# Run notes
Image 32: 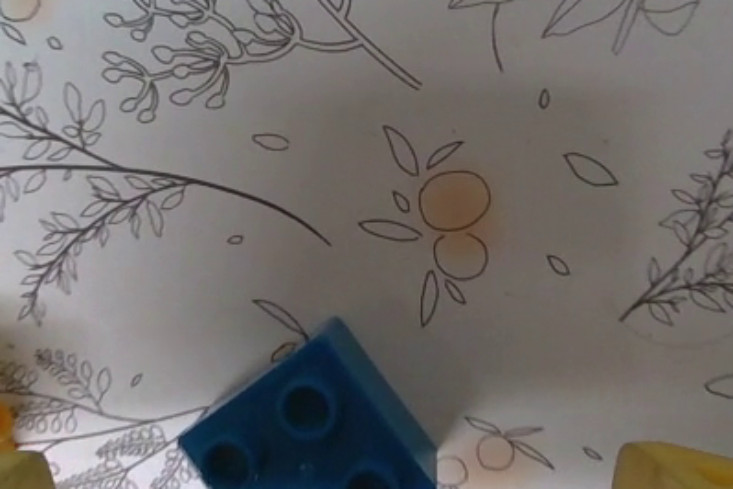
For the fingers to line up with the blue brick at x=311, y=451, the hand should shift 0.3 centimetres to the left.
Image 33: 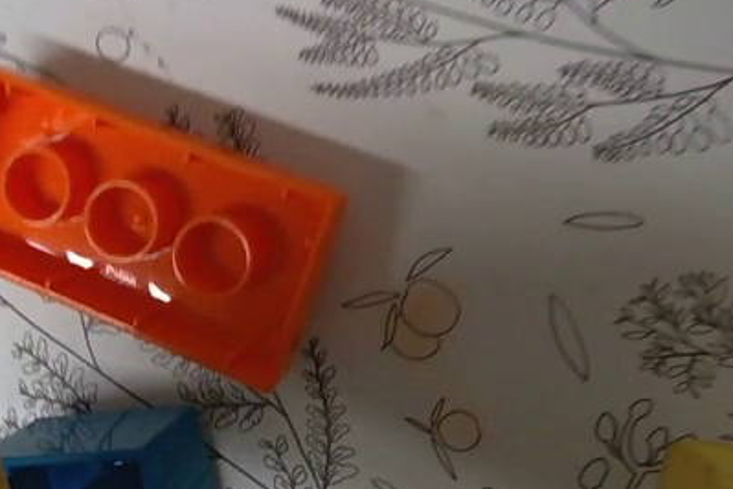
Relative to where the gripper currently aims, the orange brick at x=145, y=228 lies 3.0 centimetres to the left and 1.9 centimetres up.
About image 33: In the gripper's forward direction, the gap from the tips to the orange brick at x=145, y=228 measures 3.6 centimetres.
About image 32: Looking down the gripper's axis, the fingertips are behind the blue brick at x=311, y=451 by 1.9 centimetres.
